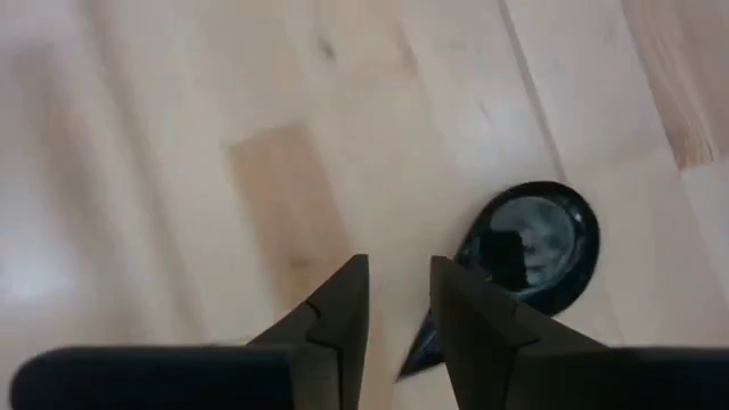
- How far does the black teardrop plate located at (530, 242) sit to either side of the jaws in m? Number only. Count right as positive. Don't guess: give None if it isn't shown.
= +0.056
